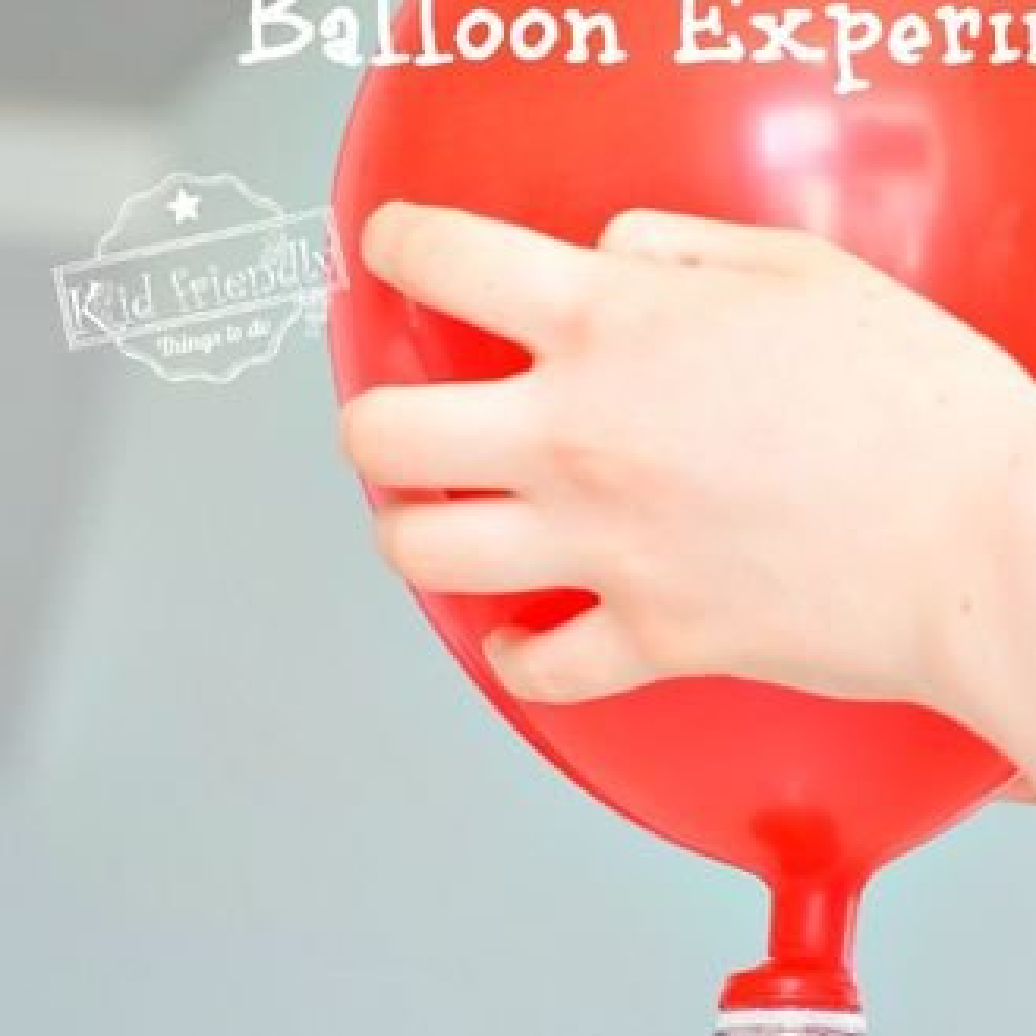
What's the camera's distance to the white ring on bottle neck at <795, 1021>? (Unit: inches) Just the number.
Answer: 36.0
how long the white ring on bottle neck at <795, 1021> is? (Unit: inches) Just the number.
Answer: 1.1
